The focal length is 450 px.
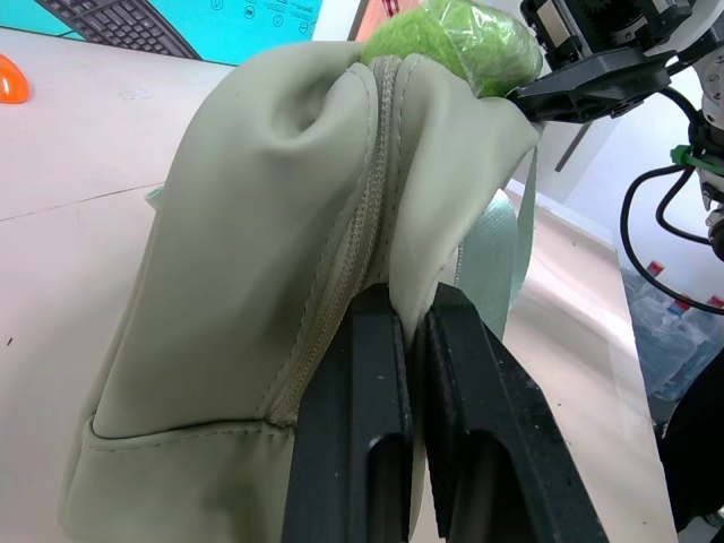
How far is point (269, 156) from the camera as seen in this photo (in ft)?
0.272

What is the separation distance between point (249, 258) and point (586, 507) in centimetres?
6.7

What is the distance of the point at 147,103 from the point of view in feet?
1.474

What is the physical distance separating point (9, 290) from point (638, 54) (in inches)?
11.64

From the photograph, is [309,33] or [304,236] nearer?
[304,236]

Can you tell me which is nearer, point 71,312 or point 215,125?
point 215,125

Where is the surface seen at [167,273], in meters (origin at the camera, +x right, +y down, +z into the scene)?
(-0.036, 0.000, 0.083)

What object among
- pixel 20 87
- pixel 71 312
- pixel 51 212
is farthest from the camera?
pixel 20 87

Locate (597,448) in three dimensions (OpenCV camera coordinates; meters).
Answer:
(0.150, 0.113, 0.280)

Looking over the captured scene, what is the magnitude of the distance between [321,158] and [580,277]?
1.690ft

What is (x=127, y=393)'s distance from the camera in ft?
0.293

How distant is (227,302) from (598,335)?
41.7cm

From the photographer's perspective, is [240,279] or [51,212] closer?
[240,279]

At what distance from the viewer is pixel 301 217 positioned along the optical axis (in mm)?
88

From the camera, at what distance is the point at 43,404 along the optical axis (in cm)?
17.0

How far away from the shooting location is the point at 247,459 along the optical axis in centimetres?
10.4

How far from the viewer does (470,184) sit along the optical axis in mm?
87

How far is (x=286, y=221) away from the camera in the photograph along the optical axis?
0.087 m

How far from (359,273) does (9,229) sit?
244 millimetres

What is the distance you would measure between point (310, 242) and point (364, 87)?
0.115ft

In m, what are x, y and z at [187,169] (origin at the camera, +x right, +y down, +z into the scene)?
(-0.033, -0.019, 0.084)

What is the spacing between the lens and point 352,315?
0.076 meters

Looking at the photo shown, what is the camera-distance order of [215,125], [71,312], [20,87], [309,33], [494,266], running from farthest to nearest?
[309,33]
[20,87]
[71,312]
[494,266]
[215,125]
